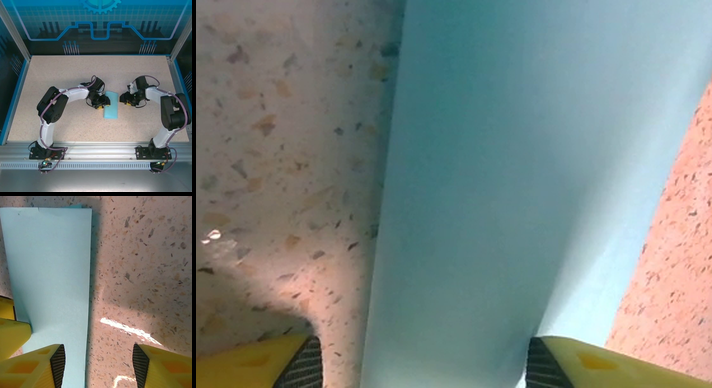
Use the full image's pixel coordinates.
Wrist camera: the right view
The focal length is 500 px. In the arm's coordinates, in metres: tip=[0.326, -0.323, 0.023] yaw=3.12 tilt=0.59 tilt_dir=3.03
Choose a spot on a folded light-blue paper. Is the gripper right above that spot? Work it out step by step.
Folded light-blue paper: pixel (543, 101)
Going straight down, the gripper lands at: (422, 356)
Error right in the image ~ 0.016 m
Error up in the image ~ 0.050 m
Image right, in the arm's axes = (cos(yaw), sin(yaw)) = (cos(3.12), sin(3.12)) = (-1.000, 0.022)
Image up, in the arm's axes = (-sin(yaw), cos(yaw)) = (-0.022, -1.000)
Move = error right * image right + error up * image up = 0.016 * (-1.000, 0.022) + 0.050 * (-0.022, -1.000) = (-0.017, -0.050) m
New position = tip + move = (0.326, -0.323) + (-0.017, -0.050) = (0.309, -0.373) m
Distance to move = sqrt((-0.017)**2 + (-0.050)**2) = 0.053 m
Lined up (within 0.02 m)? 0.053 >= 0.02, so no
